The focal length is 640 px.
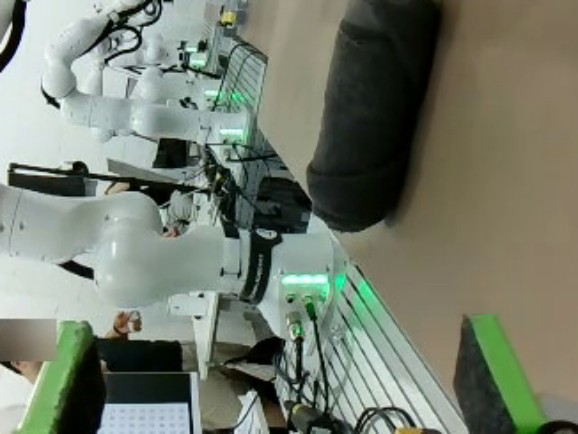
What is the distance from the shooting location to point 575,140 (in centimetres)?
33.0

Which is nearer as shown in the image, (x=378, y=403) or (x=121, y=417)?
(x=378, y=403)

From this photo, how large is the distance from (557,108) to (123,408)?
1.199m

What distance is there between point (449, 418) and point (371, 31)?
0.445 metres

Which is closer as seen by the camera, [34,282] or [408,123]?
[408,123]

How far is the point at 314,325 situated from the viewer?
3.446 ft

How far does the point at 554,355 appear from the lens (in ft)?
1.073

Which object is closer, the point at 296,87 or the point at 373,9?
the point at 373,9

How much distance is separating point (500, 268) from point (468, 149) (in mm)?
97

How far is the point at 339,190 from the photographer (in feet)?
1.725

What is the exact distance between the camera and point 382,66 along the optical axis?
1.604 ft

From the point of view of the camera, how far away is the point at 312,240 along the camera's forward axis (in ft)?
3.577

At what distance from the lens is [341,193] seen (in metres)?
0.527

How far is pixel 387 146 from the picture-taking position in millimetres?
513

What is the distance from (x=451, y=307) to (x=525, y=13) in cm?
20.8

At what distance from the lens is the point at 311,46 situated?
92.8 cm

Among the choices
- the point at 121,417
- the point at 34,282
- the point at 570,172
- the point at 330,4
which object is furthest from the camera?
the point at 34,282

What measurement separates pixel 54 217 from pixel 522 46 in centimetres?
76.6

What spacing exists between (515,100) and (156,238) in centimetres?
70.3

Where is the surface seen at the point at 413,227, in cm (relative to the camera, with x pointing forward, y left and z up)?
(51.5, -10.1, -0.9)

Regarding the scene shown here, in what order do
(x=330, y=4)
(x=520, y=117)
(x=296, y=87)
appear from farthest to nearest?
(x=296, y=87) > (x=330, y=4) > (x=520, y=117)

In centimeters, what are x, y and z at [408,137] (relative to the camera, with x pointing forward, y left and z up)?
(52.7, -10.0, 6.6)

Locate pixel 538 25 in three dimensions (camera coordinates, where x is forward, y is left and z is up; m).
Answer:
(0.370, -0.157, 0.118)
